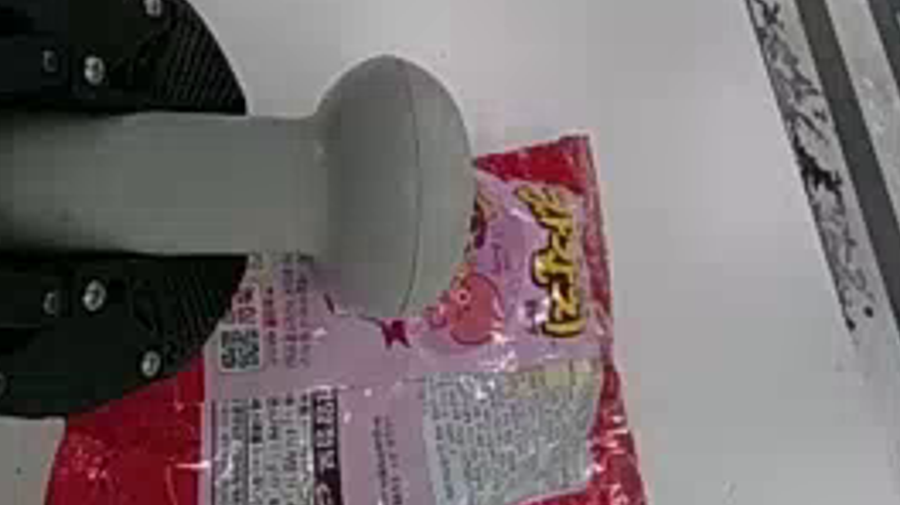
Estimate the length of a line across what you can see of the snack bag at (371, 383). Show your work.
True size ≈ 20.9 cm
Edge pixels: (58, 453), (607, 331)
Apparent size = √((607 − 58)² + (453 − 331)²) = 562 px
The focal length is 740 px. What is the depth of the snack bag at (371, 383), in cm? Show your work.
Depth = focal length × true size / apparent size = 740 × 20.9 / 562 = 27.5 cm
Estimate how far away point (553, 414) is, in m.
0.292
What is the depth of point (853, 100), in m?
2.979
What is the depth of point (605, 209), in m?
0.437
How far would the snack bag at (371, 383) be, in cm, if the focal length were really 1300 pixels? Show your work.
Depth = focal length × true size / apparent size = 1300 × 20.9 / 562 = 48.3 cm
